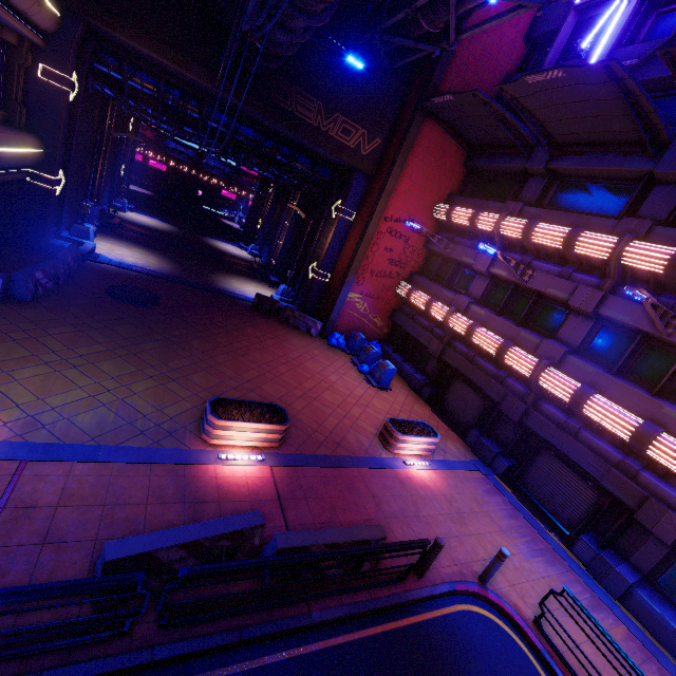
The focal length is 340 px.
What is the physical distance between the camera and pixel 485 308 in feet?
51.4

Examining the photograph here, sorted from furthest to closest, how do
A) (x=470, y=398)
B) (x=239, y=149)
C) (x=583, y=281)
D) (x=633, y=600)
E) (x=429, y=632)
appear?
(x=239, y=149), (x=470, y=398), (x=583, y=281), (x=633, y=600), (x=429, y=632)

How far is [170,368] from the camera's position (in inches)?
436

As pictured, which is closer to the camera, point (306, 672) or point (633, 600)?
point (306, 672)

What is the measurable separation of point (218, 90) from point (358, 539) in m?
17.5

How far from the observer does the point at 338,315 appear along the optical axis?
1952 centimetres

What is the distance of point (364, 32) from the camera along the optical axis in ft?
52.1

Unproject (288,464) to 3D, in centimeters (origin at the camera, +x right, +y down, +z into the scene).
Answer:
(-134, 344, 920)

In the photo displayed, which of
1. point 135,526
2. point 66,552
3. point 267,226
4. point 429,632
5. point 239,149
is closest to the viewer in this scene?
point 66,552

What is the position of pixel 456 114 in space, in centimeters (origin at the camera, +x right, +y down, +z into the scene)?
(540, -1015, 1535)

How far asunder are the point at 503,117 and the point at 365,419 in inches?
528

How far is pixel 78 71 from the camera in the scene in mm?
14461

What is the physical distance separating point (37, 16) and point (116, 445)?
14085 millimetres

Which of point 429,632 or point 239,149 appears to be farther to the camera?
point 239,149

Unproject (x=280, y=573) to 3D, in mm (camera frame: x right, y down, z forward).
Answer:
(-943, 3851, 5539)

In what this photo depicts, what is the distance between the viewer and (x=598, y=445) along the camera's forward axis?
10.9m

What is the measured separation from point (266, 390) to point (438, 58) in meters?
16.7

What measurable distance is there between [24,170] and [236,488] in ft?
50.3

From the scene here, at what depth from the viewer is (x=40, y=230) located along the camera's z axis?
14688 mm

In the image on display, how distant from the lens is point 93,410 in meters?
8.21

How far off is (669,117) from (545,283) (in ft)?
21.2

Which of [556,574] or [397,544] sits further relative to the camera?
[556,574]

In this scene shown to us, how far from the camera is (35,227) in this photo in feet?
47.8
